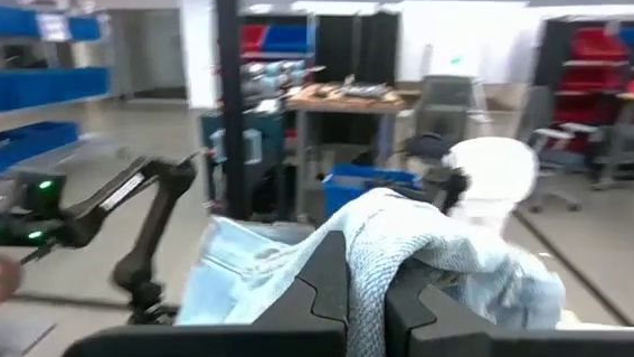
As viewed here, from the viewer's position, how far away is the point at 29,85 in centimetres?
345.2

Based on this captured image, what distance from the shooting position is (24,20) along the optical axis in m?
3.31

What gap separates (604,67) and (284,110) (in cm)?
382.0

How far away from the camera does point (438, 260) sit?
9.9cm

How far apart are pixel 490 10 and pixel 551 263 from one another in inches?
147.13

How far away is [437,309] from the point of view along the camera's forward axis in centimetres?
6.3

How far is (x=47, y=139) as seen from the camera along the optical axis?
3.79m

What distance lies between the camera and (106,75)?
4.52m

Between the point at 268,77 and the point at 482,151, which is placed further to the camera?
the point at 268,77

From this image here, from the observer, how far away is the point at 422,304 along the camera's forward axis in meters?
0.07

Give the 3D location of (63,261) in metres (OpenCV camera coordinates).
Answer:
(-1.684, 0.549, 2.368)

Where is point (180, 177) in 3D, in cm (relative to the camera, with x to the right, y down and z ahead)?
(-28.9, -0.2, 76.7)

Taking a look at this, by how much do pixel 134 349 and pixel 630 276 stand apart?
3.04 meters

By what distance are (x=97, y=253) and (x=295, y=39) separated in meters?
3.49

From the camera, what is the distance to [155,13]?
5.21m

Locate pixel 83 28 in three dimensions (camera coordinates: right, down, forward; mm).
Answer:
(-2615, -1674, 4058)

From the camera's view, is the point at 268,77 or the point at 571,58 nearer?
the point at 268,77

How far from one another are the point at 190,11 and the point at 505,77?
4516 mm

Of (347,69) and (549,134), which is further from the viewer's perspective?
(347,69)

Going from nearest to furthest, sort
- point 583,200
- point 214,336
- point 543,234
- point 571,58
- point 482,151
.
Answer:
point 214,336, point 482,151, point 543,234, point 583,200, point 571,58

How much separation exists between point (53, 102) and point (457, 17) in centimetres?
490.5

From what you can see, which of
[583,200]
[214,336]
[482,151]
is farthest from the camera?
[583,200]

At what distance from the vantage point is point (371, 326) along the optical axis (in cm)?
7.2
